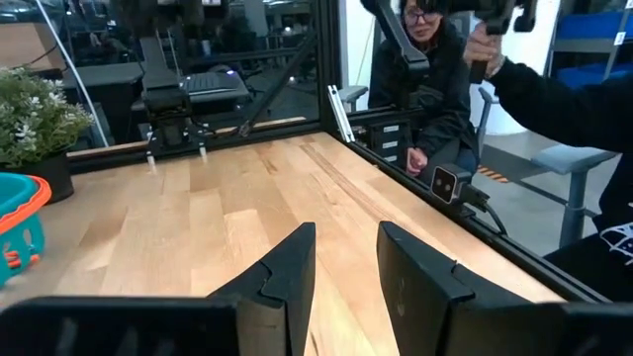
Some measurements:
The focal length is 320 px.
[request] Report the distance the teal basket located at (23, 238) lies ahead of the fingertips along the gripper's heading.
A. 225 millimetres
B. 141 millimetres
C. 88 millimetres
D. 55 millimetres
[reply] A
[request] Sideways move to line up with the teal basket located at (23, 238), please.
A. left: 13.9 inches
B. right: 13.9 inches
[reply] A
